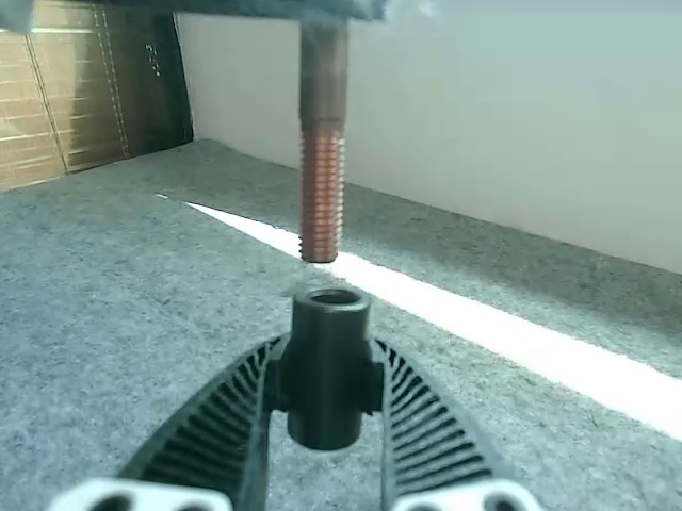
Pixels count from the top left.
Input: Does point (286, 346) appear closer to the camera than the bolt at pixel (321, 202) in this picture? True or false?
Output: False.
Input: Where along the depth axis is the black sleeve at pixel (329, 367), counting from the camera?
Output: 11.2 centimetres.
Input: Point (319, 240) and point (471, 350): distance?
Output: 25.7 centimetres.
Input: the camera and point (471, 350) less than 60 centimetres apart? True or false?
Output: True.
